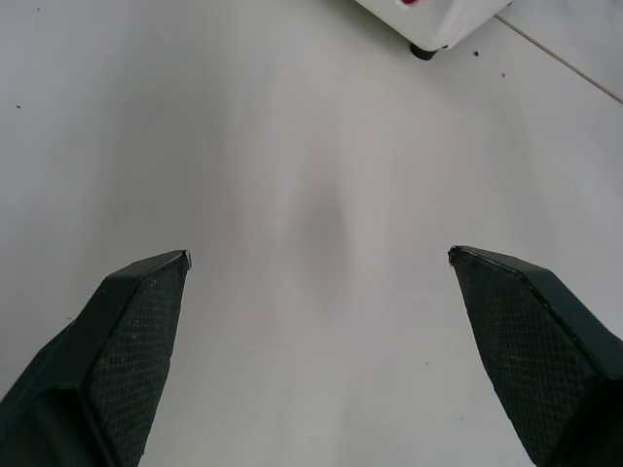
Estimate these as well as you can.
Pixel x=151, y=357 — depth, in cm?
I'd say 7.5 cm.
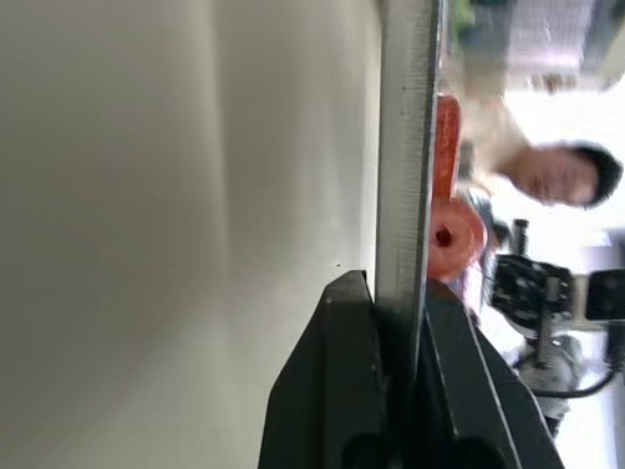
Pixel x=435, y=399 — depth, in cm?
I'd say 6.1 cm.
